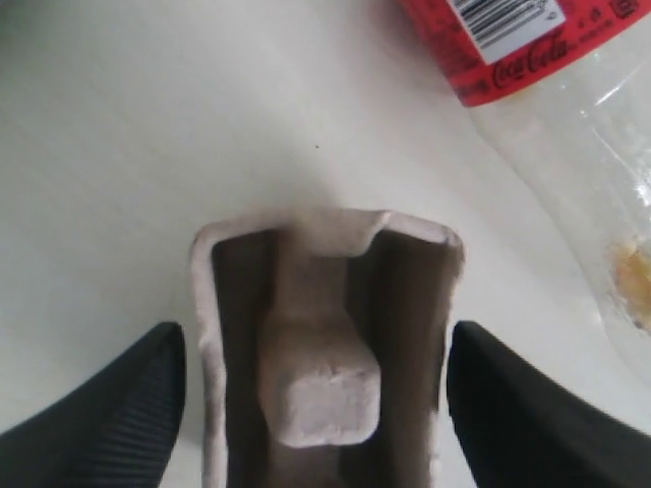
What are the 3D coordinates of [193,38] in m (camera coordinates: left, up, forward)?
(0.038, 0.054, 0.148)

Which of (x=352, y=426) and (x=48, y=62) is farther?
(x=48, y=62)

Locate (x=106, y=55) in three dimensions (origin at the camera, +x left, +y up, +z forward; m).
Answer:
(0.062, 0.048, 0.144)

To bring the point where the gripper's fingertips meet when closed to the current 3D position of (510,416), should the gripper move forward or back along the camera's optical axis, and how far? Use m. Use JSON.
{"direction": "back", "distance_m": 0.031}

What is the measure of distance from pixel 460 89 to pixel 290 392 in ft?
0.303

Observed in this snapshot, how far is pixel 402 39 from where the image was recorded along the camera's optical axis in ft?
0.527

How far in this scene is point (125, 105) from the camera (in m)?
0.146

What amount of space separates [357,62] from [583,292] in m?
0.114

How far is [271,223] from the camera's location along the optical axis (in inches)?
4.37

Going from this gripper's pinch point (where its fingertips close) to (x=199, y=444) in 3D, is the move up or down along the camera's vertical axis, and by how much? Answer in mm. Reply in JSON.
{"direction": "down", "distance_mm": 37}

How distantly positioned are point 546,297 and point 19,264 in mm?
169

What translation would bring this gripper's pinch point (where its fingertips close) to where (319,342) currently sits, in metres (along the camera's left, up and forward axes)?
(0.000, 0.004, -0.002)

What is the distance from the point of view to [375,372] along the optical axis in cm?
11.6

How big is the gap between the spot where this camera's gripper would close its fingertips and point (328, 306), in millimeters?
14

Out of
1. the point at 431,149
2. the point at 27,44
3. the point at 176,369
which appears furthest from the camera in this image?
the point at 431,149

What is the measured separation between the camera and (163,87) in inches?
5.81

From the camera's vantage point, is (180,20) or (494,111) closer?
(180,20)

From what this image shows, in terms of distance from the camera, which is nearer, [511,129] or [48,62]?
[48,62]

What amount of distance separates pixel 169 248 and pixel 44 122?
0.049m

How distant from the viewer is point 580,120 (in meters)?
0.175

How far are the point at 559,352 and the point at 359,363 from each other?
0.334 feet

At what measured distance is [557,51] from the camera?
115 mm

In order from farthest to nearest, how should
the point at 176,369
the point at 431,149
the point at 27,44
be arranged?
the point at 431,149 > the point at 27,44 > the point at 176,369

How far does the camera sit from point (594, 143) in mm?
177

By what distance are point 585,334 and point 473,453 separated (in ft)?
0.326

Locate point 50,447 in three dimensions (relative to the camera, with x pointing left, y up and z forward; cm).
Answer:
(3.7, -3.1, 6.9)

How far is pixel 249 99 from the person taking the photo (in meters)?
0.153
